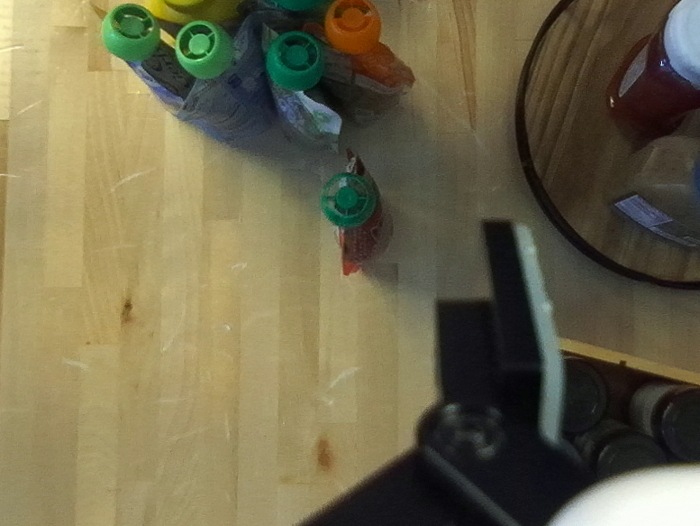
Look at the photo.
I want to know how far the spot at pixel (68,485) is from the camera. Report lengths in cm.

Somewhere near 68.4 centimeters.

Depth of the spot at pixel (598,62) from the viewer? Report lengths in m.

The depth is 0.654 meters.

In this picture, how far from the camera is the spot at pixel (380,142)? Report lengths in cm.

The spot at pixel (380,142) sits about 68.5 centimeters away.

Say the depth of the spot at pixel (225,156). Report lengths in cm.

The depth is 69.0 centimeters.

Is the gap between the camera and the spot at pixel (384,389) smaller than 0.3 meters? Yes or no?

no

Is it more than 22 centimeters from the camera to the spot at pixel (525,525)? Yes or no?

no

